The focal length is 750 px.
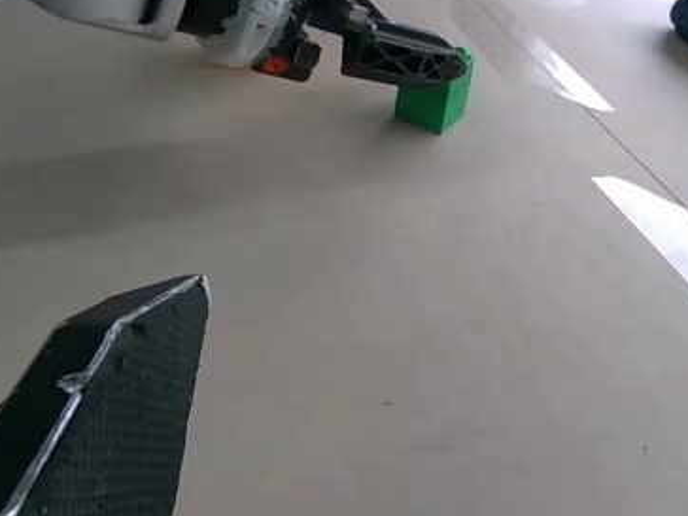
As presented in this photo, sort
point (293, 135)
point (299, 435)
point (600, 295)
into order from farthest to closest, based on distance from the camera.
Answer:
point (293, 135)
point (600, 295)
point (299, 435)

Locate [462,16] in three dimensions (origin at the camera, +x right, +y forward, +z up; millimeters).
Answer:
(86, 527, 176)

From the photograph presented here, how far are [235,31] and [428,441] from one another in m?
0.19

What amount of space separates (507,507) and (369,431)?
0.165ft

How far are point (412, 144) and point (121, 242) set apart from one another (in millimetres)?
157

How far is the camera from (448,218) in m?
0.34

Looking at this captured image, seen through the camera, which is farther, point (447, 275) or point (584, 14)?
point (584, 14)

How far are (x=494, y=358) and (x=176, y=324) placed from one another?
0.20m

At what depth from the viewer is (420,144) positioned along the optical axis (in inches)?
15.26

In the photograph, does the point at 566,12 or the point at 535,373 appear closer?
the point at 535,373

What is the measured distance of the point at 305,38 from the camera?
1.152 ft

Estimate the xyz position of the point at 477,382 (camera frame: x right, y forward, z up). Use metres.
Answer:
(0.049, 0.269, -0.045)

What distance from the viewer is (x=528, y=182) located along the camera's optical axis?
1.215ft

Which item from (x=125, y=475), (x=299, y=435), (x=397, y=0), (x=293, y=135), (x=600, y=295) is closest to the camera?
(x=125, y=475)

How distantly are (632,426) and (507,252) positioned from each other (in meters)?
0.10

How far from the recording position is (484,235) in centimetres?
33.4

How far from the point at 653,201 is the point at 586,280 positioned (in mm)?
84

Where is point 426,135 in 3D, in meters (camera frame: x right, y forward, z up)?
(0.045, 0.395, 0.066)

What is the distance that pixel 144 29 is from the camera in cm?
30.1

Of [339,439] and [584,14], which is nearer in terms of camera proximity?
[339,439]

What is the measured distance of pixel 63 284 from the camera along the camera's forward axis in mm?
290

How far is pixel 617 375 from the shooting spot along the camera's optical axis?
275 mm

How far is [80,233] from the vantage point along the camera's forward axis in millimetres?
312
